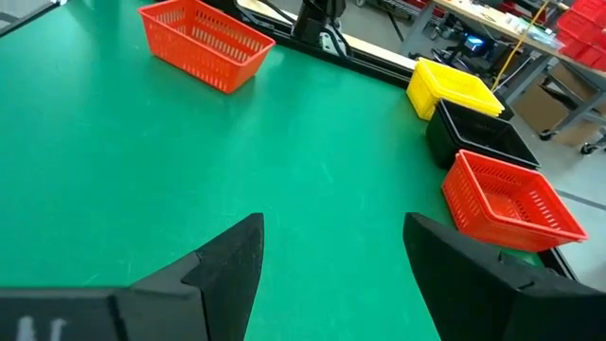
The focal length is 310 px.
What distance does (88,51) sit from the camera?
0.372 m

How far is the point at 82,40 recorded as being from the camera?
1.257 feet

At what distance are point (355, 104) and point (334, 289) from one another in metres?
0.328

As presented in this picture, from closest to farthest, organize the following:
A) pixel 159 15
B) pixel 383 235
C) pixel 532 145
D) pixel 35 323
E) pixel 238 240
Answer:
1. pixel 35 323
2. pixel 238 240
3. pixel 383 235
4. pixel 159 15
5. pixel 532 145

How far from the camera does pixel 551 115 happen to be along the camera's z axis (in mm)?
2915

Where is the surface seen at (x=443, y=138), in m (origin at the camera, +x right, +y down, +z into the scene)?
(0.209, -0.050, 0.460)

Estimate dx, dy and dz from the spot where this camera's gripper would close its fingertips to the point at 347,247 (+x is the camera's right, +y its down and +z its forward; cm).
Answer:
(3.4, 5.8, 20.4)

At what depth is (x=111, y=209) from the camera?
25.3 centimetres

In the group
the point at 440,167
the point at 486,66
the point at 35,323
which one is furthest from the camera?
the point at 486,66

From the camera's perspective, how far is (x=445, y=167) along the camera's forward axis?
1.547ft

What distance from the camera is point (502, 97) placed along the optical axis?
284.1 cm

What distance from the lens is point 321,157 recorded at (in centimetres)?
39.3

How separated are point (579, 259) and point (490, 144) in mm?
1973

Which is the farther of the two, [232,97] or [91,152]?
[232,97]

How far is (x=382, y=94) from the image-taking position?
1.896ft

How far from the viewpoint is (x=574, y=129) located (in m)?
2.876

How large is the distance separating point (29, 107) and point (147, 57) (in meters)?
0.157

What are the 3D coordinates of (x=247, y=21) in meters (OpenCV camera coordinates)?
(-0.101, -0.267, 0.540)

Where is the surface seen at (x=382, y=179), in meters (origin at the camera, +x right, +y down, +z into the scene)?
(0.102, 0.010, 0.406)

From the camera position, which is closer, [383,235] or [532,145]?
[383,235]

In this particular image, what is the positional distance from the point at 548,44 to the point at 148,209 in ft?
9.115

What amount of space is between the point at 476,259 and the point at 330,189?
291 mm

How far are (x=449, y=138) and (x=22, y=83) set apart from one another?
0.514m

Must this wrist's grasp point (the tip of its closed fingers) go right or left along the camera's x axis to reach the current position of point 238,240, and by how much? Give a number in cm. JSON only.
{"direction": "left", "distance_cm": 2.8}

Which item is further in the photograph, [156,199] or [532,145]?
[532,145]

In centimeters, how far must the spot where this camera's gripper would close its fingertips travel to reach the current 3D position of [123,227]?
21.1

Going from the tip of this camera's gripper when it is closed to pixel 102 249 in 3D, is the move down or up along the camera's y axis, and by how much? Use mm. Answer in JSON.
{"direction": "down", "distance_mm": 40}
